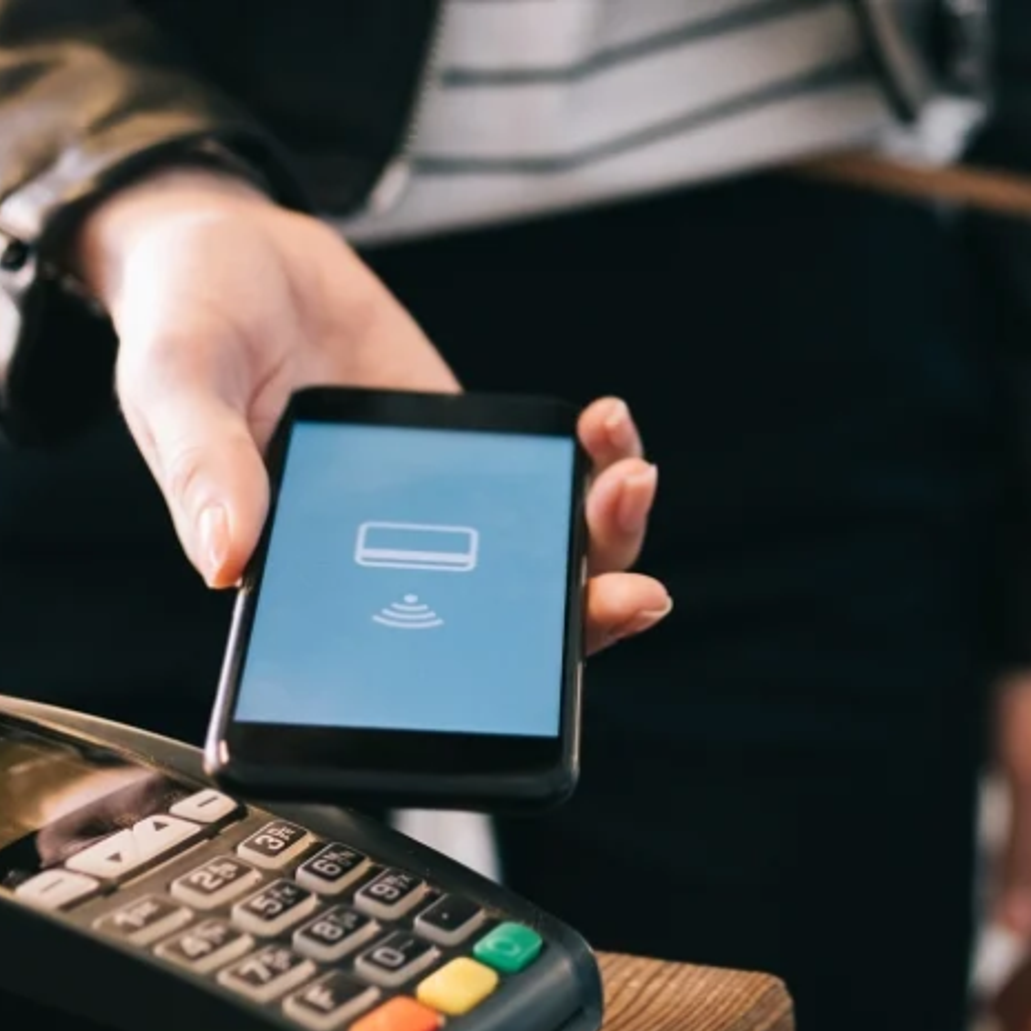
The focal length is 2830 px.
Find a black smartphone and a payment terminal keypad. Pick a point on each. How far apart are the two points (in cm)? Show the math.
Black smartphone: at (412, 607), depth ≈ 59.8 cm
Payment terminal keypad: at (296, 923), depth ≈ 53.4 cm
Gap across the image ≈ 6.1 cm
Depth gap = 59.8 - 53.4 = 6.4 cm
Total distance = √(gap across the image² + depth gap²) = √(6.1² + 6.4²) = 8.8 cm
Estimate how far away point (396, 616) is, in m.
0.597
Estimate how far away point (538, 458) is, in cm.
64.6
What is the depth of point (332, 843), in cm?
56.3
